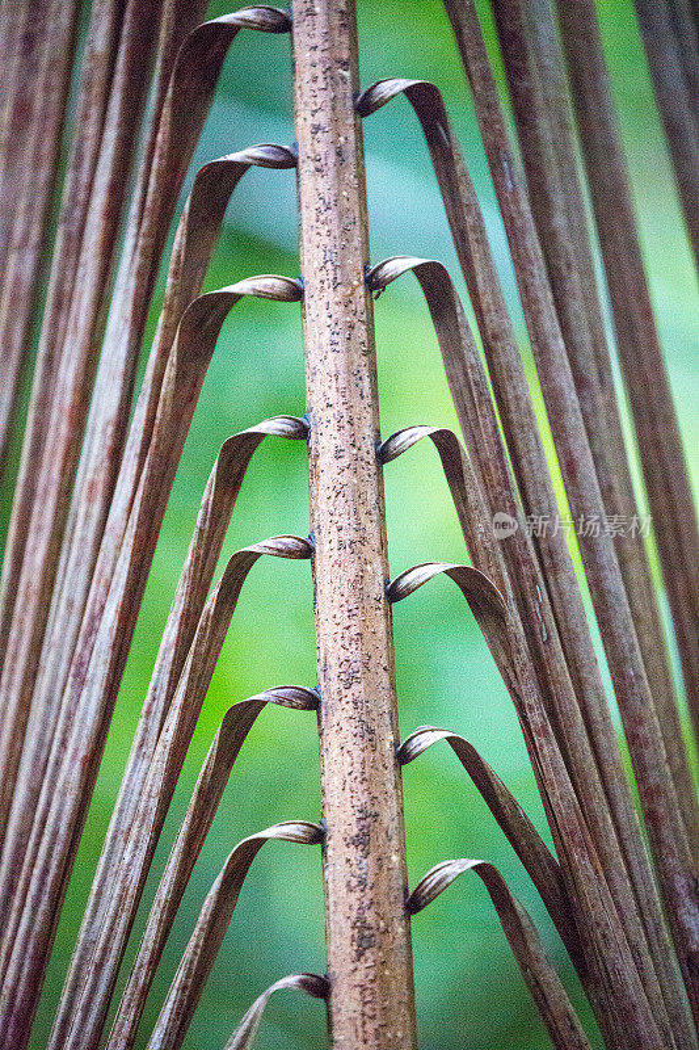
The dried brown leaflet at <547, 540> lies at a distance from the surface at <134, 424> of about 107 mm.
The straight-line distance between the surface at <168, 730> and the surface at <315, 54> is 170 mm.
The camera is separated from the dried brown leaflet at <547, 540> by 281 mm.
Seen from the camera, the surface at <134, 424> lies at a depth of 282 mm.
